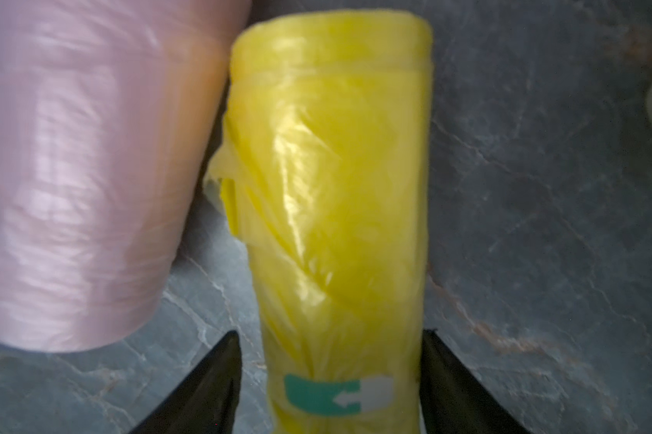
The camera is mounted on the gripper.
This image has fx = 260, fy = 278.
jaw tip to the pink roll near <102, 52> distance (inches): 4
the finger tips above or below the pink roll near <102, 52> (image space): below
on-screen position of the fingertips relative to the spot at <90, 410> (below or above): above
